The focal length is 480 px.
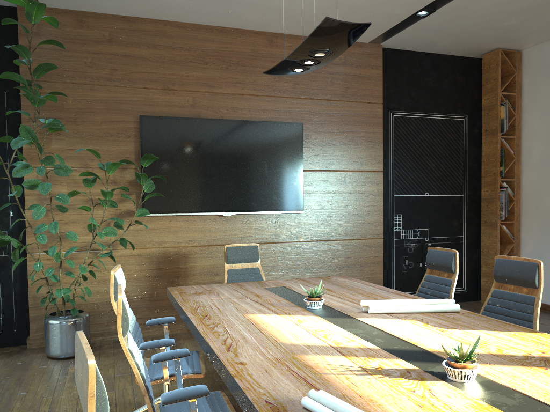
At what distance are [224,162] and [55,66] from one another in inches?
89.2

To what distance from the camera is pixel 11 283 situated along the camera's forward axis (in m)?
5.25

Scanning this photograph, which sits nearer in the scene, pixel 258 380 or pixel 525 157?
pixel 258 380

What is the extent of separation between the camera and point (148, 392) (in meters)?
2.23

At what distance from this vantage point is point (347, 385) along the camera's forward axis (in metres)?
1.90

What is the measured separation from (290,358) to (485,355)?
926 millimetres

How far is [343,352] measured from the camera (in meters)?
2.33

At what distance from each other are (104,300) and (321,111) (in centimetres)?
359

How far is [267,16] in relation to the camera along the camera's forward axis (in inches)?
217

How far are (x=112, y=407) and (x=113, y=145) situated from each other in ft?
9.86

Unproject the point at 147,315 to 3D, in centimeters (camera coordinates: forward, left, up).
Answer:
(564, 151, -104)

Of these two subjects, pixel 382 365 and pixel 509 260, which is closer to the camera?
pixel 382 365

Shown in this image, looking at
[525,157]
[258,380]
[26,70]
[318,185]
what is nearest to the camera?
[258,380]

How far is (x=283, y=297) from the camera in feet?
12.4

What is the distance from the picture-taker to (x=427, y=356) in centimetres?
227

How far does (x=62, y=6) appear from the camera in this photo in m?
5.15

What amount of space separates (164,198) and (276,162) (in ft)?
4.83

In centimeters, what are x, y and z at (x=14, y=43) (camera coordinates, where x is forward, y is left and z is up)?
(516, 282, 200)

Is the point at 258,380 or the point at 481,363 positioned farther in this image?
the point at 481,363

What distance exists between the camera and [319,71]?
6.25m

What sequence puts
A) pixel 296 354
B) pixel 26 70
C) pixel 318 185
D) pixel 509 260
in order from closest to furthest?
pixel 296 354 → pixel 509 260 → pixel 26 70 → pixel 318 185

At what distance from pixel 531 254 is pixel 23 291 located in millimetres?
6664

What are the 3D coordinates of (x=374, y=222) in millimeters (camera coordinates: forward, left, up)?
(6610, -1384, 78)
